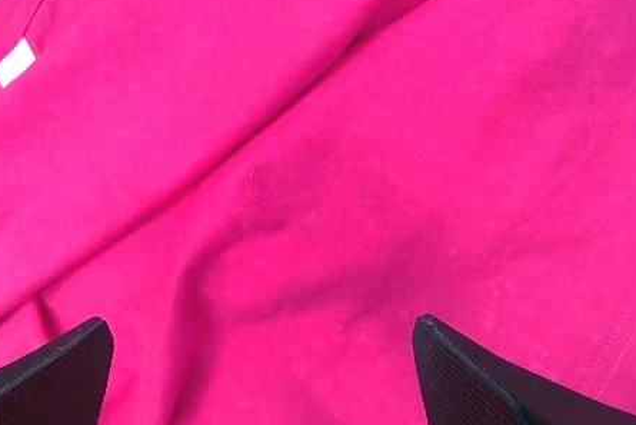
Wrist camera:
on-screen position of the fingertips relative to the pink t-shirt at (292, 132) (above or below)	below
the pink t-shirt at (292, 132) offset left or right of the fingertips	right by 1.2 centimeters
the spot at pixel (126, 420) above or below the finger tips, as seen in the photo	below
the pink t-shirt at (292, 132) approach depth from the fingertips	13.1 centimeters
